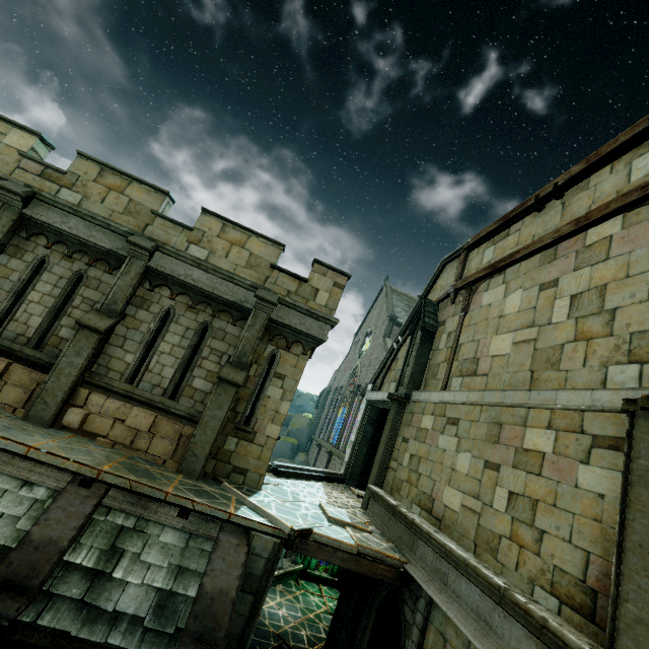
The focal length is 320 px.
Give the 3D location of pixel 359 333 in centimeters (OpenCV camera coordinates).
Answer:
(460, 113, 4262)

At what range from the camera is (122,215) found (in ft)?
29.0

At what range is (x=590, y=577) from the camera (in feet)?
14.4

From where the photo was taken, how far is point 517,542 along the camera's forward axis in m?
5.54

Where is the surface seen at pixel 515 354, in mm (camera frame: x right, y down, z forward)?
(4593, 719, 7797)

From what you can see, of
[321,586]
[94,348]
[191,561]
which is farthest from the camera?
[321,586]

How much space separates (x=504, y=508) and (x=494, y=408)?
2054 millimetres

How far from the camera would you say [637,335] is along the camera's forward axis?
17.6 ft

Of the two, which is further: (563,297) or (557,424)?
(563,297)

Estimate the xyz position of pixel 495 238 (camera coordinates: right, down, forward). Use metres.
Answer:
(5.69, -2.85, 10.80)

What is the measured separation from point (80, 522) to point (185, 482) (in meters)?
1.93

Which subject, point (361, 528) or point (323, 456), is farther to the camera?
point (323, 456)

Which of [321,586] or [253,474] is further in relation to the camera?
[321,586]

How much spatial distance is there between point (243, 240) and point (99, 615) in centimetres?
830

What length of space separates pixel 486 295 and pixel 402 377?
13.7ft

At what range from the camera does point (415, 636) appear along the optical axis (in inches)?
239

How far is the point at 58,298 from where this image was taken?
823 centimetres

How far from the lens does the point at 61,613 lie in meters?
4.85

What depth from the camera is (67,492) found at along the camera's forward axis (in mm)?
5891

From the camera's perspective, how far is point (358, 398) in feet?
105

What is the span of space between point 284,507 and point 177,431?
10.5 ft

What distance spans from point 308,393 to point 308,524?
196 ft

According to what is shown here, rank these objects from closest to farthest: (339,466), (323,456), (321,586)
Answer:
1. (321,586)
2. (339,466)
3. (323,456)
